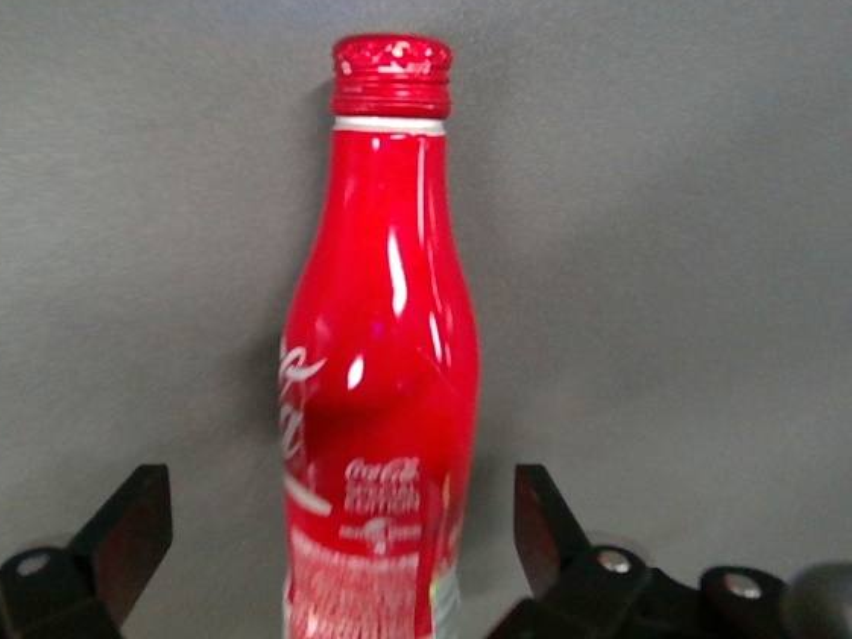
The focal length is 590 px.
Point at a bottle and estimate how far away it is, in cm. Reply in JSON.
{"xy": [377, 372], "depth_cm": 13.0}
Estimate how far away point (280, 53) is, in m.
0.153
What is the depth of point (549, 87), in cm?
16.2
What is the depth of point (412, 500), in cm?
13.6
